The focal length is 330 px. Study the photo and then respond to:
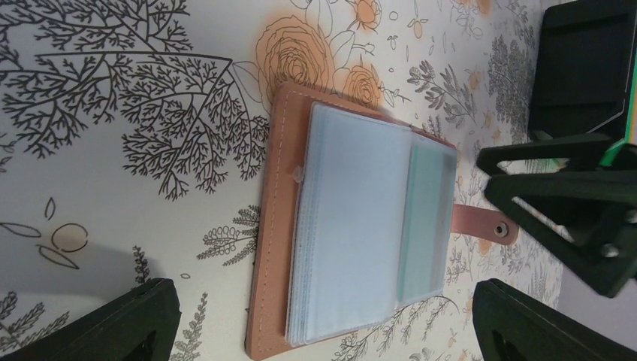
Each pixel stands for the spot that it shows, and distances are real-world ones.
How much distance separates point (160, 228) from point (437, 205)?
15.5 cm

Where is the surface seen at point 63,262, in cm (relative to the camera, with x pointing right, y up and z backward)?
(-6.4, -2.1, -8.0)

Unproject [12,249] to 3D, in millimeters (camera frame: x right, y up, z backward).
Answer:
(-70, -16, -73)

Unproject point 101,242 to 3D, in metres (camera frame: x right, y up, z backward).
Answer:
(-0.058, -0.017, -0.085)

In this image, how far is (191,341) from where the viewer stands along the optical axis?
0.105 metres

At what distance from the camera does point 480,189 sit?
0.280m

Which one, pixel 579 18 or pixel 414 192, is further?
pixel 579 18

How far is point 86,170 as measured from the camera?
0.267 feet

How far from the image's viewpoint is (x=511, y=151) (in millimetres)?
222

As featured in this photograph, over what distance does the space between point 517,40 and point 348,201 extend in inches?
11.64

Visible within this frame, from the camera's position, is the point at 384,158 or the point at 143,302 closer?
the point at 143,302

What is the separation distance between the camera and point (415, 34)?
0.184 meters

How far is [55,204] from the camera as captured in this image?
0.254ft

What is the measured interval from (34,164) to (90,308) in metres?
0.039

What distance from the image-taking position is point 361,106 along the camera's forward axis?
145 millimetres

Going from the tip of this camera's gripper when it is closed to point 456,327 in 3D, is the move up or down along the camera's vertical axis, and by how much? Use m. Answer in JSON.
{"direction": "down", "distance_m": 0.089}

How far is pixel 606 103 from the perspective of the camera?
318mm

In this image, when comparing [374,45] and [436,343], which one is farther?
[436,343]

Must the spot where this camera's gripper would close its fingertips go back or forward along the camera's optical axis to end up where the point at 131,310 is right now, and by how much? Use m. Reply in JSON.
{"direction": "back", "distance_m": 0.021}

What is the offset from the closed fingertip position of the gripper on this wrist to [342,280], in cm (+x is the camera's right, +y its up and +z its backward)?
(0.8, -0.8, -4.3)

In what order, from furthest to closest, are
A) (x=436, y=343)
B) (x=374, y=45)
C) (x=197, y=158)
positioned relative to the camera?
(x=436, y=343) > (x=374, y=45) > (x=197, y=158)

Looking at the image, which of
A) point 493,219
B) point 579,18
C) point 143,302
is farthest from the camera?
point 579,18

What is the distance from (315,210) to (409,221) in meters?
0.070

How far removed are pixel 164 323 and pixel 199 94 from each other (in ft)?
0.220

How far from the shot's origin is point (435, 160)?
0.190m

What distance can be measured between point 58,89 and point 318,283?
103 mm

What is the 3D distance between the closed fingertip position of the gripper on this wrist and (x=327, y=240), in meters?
0.038
